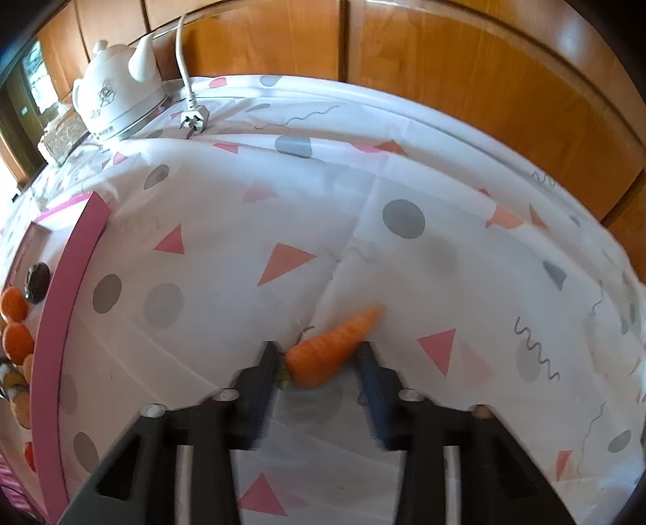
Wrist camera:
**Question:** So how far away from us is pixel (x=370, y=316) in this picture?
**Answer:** 12.8 cm

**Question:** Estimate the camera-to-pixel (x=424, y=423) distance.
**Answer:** 6.1 cm

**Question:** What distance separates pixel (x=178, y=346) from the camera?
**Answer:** 12.1 cm

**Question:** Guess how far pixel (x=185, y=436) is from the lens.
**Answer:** 6.2 cm

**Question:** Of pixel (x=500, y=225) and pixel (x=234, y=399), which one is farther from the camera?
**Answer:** pixel (x=500, y=225)

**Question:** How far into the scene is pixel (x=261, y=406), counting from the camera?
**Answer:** 7.6 cm

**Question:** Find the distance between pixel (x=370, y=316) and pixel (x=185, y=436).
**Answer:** 10.2 cm

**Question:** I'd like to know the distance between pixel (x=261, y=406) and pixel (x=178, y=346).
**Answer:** 7.5 cm

